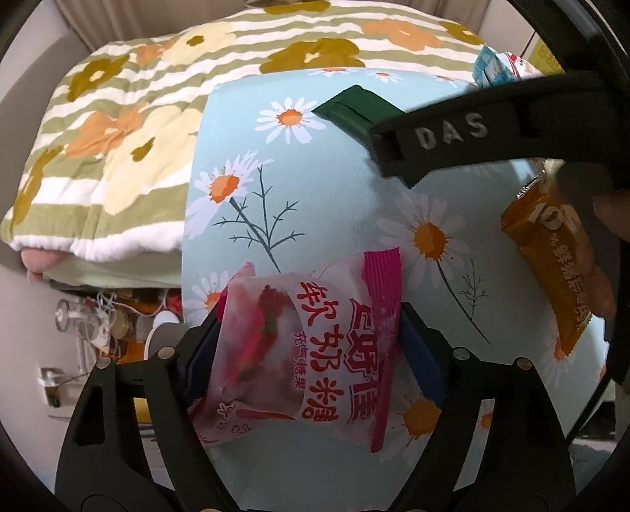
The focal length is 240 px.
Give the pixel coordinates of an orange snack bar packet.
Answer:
(551, 268)

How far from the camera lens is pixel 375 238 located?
133 mm

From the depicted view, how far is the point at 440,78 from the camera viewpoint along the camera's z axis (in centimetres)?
19.8

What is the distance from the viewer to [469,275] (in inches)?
4.88

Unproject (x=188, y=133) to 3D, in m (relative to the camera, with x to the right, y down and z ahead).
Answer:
(-0.249, -0.211, 0.392)

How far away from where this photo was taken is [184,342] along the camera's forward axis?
0.07 meters

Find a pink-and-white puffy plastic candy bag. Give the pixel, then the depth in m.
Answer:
[303, 350], 0.085 m

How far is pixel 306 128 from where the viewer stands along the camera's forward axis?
161mm

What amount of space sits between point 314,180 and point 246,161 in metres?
0.05

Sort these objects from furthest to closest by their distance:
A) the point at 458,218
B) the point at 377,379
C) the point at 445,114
the point at 458,218, the point at 377,379, the point at 445,114

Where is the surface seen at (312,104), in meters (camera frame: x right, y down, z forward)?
(-0.003, -0.109, 0.171)

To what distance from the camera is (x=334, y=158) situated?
0.498 feet

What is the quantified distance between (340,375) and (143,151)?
509mm

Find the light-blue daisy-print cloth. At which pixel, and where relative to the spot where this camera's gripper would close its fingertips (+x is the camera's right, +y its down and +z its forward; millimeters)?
(335, 205), offset (12, -56, 10)

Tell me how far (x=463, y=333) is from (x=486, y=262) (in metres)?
0.05

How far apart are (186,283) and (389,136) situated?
126 millimetres

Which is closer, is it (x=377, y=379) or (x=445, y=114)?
(x=445, y=114)

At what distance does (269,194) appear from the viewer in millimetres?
143

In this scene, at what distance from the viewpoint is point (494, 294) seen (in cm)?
11.9

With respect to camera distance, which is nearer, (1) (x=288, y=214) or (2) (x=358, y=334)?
(2) (x=358, y=334)
